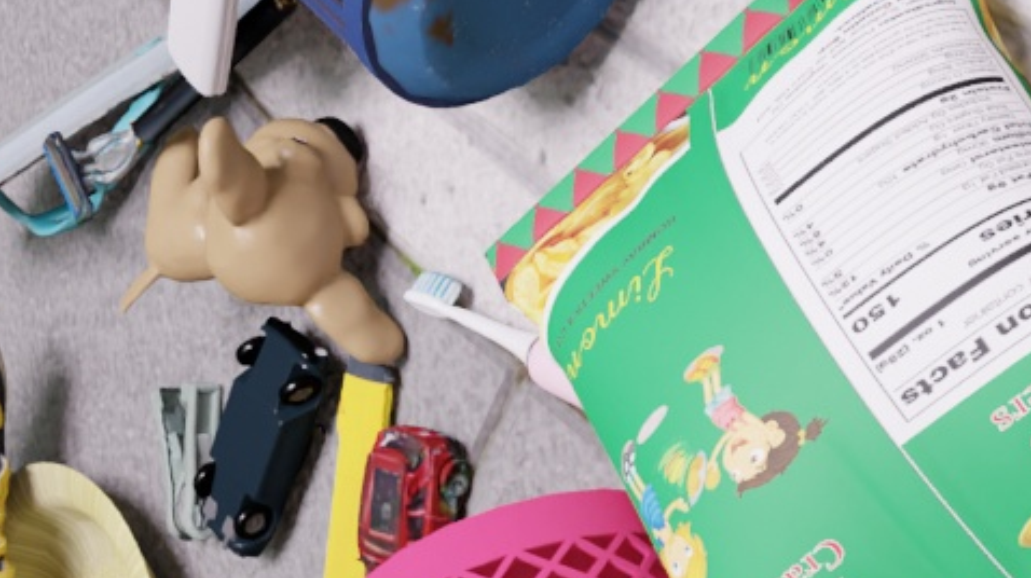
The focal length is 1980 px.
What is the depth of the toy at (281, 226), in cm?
84.7
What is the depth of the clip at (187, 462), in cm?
94.8
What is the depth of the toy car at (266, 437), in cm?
89.0
